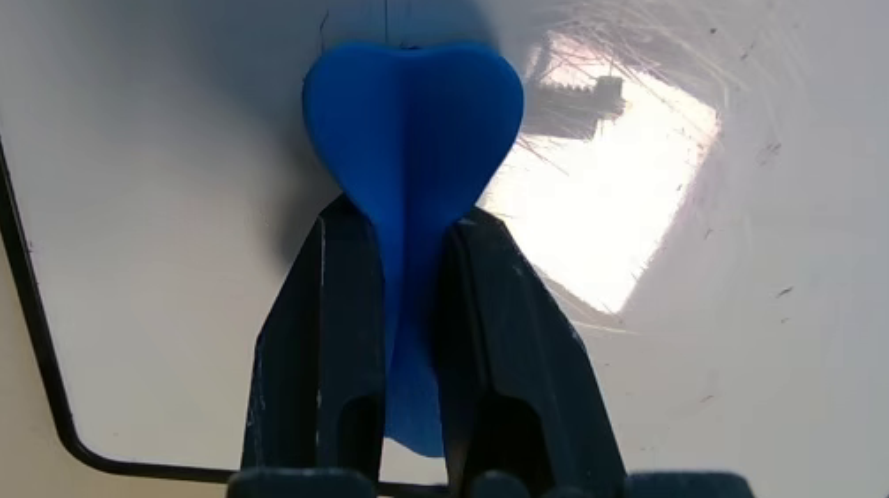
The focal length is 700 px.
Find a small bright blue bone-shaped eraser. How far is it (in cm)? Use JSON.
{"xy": [414, 126], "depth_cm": 10.7}
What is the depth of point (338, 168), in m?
0.107
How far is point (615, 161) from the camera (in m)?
0.133
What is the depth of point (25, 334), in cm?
15.8
